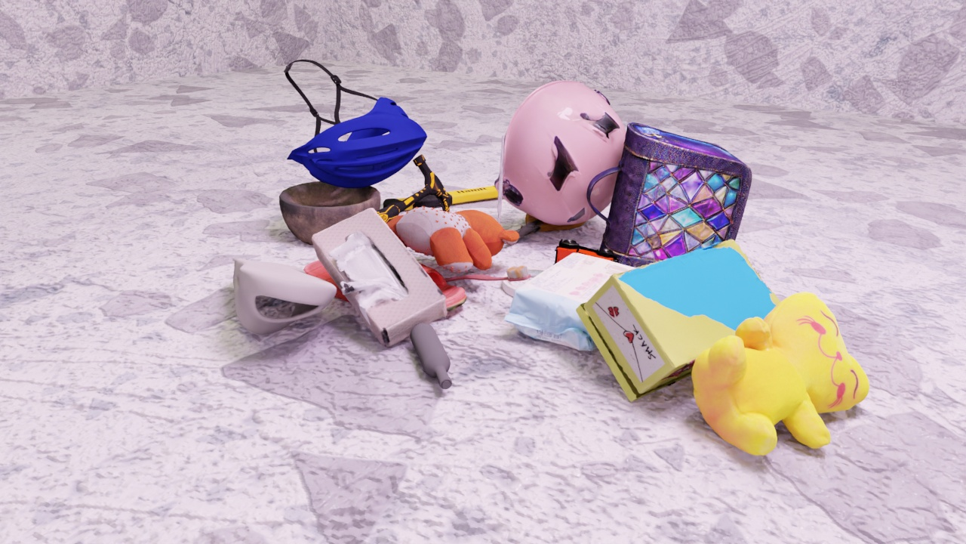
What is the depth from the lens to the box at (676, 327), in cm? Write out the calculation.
Edge pixels: (601, 355), (750, 264)
True size across the line of sight ≈ 19.4 cm
Apparent size = √((750 - 601)² + (355 - 264)²) = 175 px
Focal length ≈ 690 px
Depth = focal length × true size / apparent size = 690 × 19.4 / 175 = 76.5 cm
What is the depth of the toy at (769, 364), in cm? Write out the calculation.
Edge pixels: (703, 418), (844, 341)
True size across the line of sight ≈ 16.0 cm
Apparent size = √((844 - 703)² + (418 - 341)²) = 161 px
Depth = focal length × true size / apparent size = 690 × 16.0 / 161 = 68.6 cm
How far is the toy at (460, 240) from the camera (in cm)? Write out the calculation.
Edge pixels: (401, 214), (490, 267)
True size across the line of sight ≈ 14.9 cm
Apparent size = √((490 - 401)² + (267 - 214)²) = 104 px
Depth = focal length × true size / apparent size = 690 × 14.9 / 104 = 98.9 cm
